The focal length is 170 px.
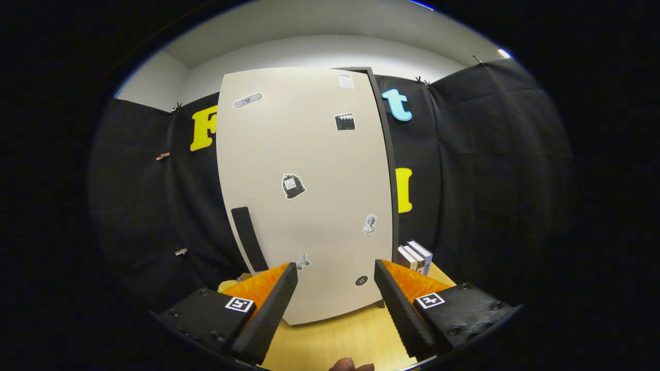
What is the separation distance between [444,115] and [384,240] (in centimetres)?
114.3

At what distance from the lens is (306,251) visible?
0.337m

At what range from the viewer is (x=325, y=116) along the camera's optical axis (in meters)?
0.326

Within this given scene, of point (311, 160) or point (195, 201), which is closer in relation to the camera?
point (311, 160)

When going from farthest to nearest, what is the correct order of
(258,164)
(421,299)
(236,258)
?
(236,258) > (258,164) > (421,299)

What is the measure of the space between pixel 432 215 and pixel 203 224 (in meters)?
1.543

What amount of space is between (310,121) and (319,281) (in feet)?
1.368

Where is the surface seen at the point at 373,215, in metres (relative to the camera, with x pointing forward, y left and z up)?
(0.391, -0.092, -0.064)

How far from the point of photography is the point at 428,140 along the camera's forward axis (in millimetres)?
1025

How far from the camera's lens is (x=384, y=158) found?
0.390 m

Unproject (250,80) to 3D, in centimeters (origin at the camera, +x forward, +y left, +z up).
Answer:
(25.1, 18.0, 27.4)

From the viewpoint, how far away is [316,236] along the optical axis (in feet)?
1.127

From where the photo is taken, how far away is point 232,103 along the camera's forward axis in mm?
248

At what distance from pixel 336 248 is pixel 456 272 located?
4.077 feet

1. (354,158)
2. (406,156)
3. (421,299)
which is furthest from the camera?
(406,156)

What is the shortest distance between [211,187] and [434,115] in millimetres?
1578

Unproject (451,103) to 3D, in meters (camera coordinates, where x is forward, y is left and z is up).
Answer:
(0.795, -0.810, 0.704)

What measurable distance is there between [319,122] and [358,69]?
25.5 centimetres

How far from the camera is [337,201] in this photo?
1.163ft

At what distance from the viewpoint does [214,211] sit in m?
0.743

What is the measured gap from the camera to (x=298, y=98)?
299 mm

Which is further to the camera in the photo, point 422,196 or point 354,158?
point 422,196

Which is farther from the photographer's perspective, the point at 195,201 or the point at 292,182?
the point at 195,201
